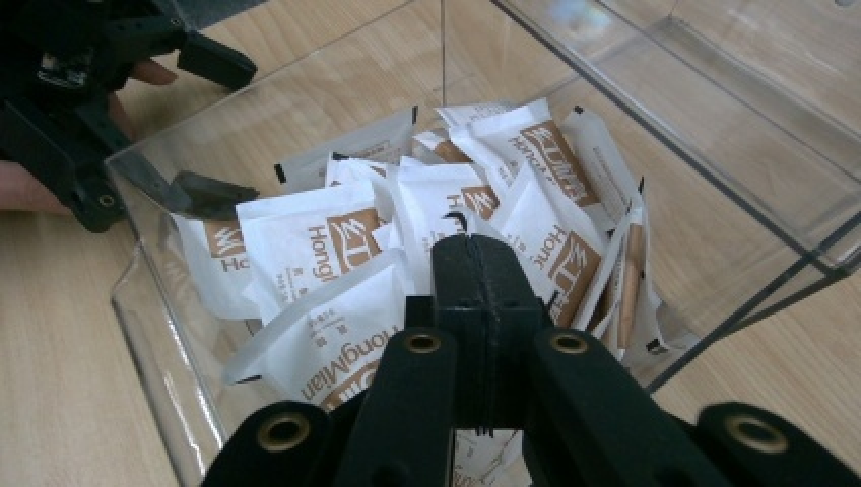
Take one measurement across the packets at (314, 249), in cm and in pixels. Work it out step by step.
Actual span ~ 4.3 cm
Opposite edges: (252, 263), (373, 236)
Span in the image = sqrt((373 - 252)**2 + (263 - 236)**2) = 124 px
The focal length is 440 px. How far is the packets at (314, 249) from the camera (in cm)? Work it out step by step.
Distance = focal length * actual span / span in the image = 440 * 4.3 / 124 = 15.3 cm
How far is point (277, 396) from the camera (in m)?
0.12
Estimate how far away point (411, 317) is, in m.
0.09
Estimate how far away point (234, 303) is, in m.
0.15
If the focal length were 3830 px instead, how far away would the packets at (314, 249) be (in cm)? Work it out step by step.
Distance = focal length * actual span / span in the image = 3830 * 4.3 / 124 = 132.8 cm
